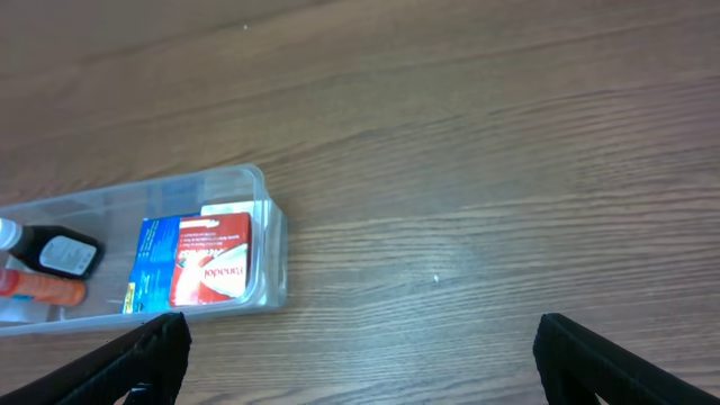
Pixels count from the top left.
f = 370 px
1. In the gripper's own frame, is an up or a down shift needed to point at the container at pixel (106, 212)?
Down.
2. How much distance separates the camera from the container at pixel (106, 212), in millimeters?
Approximately 409 mm.
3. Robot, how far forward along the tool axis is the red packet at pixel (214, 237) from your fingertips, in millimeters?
Approximately 235 mm.
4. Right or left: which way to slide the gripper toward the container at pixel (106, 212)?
Left.
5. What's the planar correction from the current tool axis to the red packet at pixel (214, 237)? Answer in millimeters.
140 mm left / 109 mm down.
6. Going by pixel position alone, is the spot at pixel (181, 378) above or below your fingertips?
Below.
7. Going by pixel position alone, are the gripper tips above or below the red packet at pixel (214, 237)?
Below.
